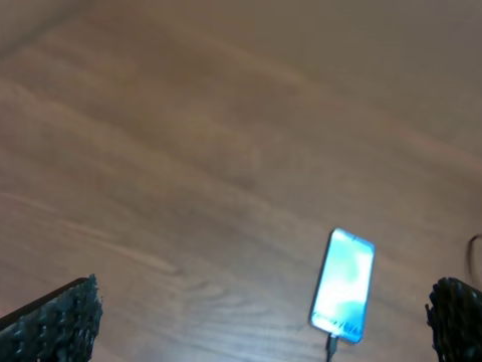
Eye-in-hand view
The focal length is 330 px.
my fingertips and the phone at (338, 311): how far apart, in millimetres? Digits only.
409
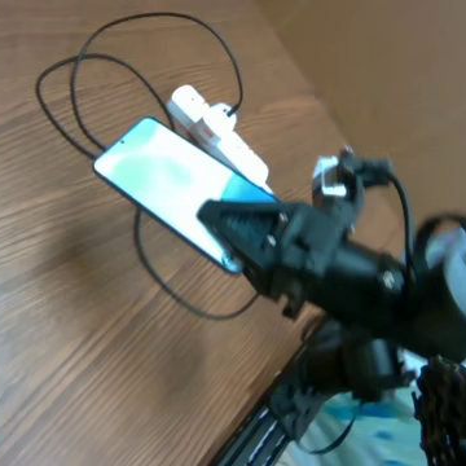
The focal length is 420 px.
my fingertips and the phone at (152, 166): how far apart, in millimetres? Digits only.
278
